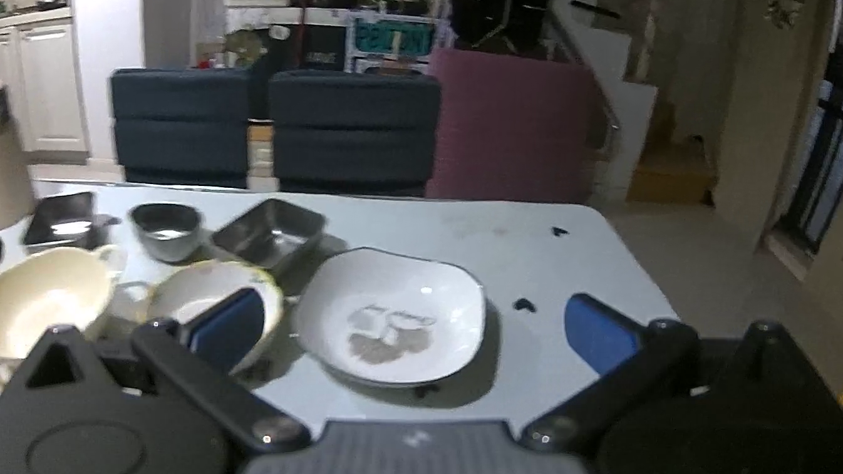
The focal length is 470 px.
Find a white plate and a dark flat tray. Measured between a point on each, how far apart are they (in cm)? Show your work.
White plate: at (394, 313), depth ≈ 50.9 cm
Dark flat tray: at (61, 223), depth ≈ 55.2 cm
Gap across the image ≈ 52.1 cm
Depth gap = 55.2 - 50.9 = 4.3 cm
Straight-line distance = sqrt(gap across the image^2 + depth gap^2) = sqrt(52.1^2 + 4.3^2) = 52.3 cm
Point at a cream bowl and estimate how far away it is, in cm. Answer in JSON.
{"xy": [42, 302], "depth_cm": 41.0}
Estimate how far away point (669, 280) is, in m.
1.833
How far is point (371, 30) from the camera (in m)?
2.012
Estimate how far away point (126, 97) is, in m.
0.956
